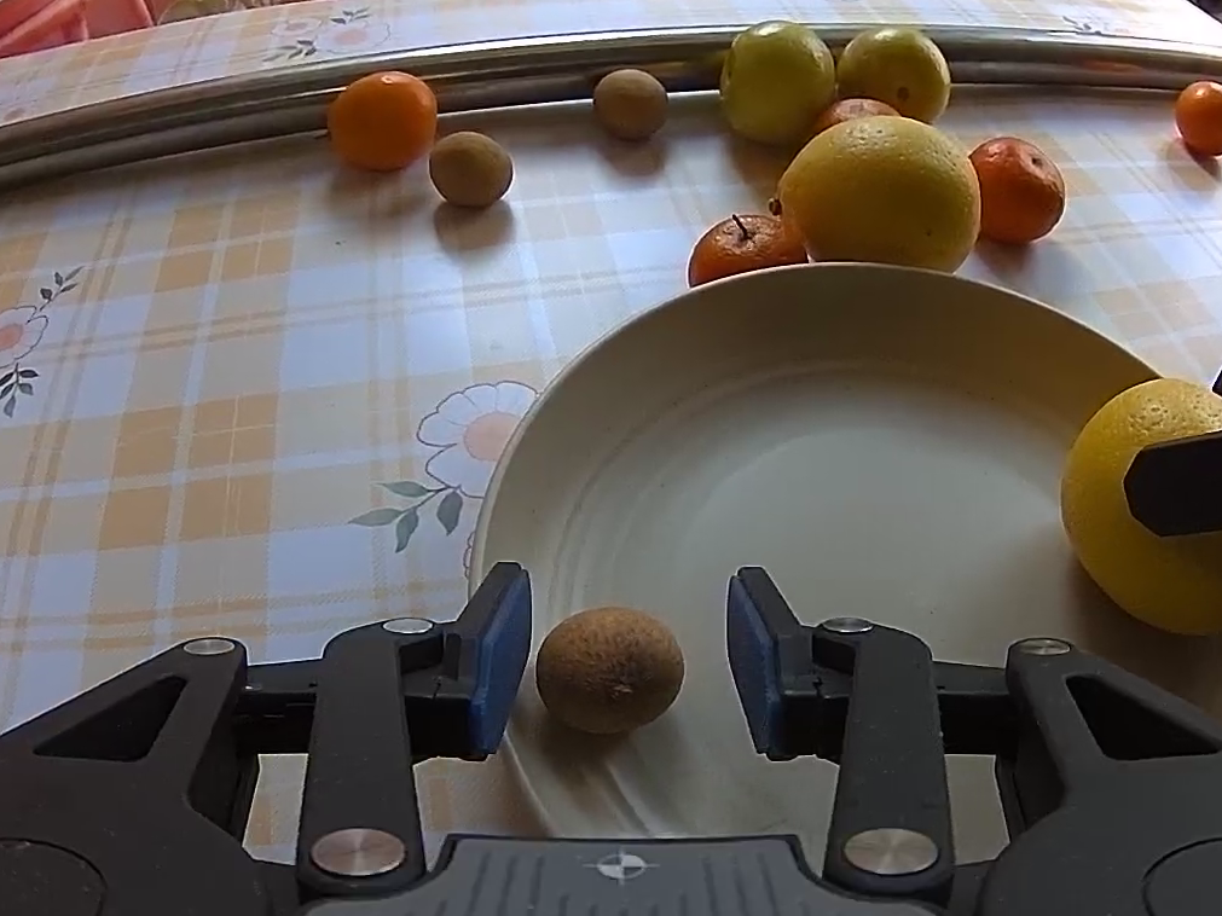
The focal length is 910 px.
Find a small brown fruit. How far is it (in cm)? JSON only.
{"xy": [609, 670], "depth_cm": 15.6}
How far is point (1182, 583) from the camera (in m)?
0.163
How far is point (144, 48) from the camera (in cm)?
41.5
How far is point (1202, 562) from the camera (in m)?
0.159
